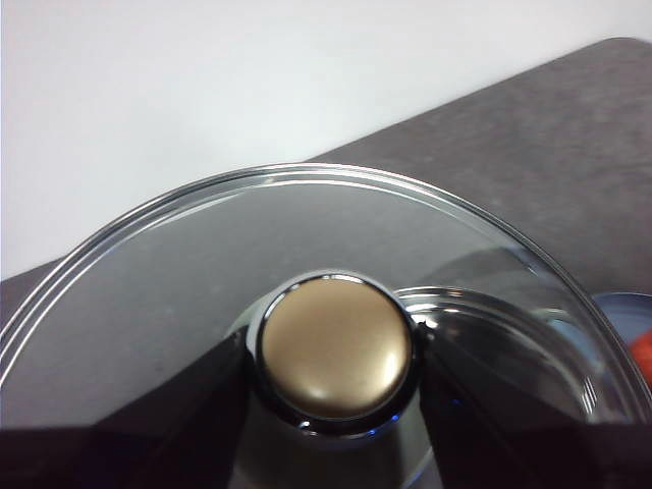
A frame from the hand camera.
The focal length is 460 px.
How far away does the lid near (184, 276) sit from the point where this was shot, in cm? 18.5 centimetres.
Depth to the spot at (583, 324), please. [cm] 17.0 centimetres.
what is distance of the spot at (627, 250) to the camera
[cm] 59.0 centimetres.
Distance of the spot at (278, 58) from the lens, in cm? 70.1 centimetres.
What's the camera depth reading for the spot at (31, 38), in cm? 55.2 centimetres.
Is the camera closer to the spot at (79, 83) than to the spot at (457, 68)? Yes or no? Yes.
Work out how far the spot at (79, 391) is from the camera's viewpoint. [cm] 17.0 centimetres.
